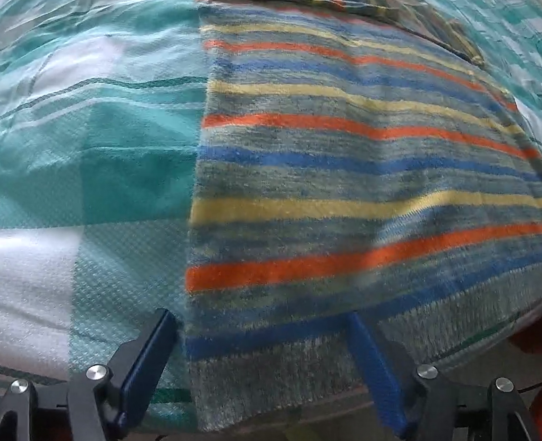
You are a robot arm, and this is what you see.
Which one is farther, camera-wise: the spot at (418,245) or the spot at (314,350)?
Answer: Looks like the spot at (418,245).
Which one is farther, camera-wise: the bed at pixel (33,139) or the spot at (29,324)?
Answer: Looks like the bed at pixel (33,139).
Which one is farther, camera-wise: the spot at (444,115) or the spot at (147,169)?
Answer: Looks like the spot at (444,115).
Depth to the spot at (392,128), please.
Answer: Looks like 18.0 centimetres.
